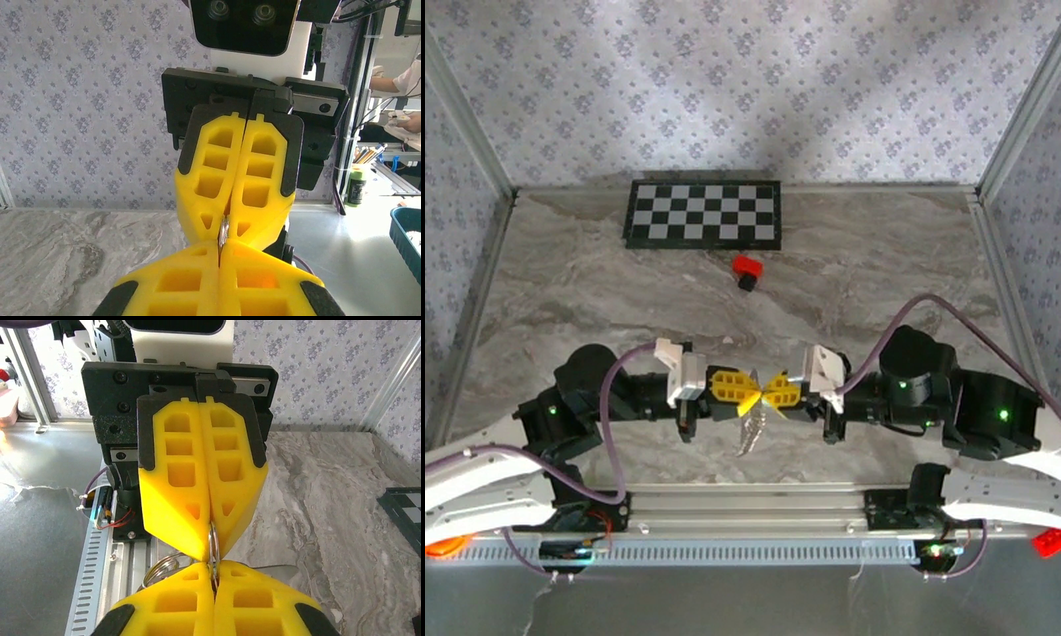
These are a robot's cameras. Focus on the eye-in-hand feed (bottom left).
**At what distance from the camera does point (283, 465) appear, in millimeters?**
That's 682 millimeters.

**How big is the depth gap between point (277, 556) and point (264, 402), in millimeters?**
I'd say 336 millimeters.

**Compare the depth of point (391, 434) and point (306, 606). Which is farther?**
My answer is point (391, 434).

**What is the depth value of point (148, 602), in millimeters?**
Close to 66 millimeters.

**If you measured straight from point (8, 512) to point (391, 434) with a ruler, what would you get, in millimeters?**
My estimate is 1048 millimeters.

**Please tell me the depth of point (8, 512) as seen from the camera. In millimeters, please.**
About 491 millimeters from the camera.

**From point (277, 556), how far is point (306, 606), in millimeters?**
It's about 455 millimeters.

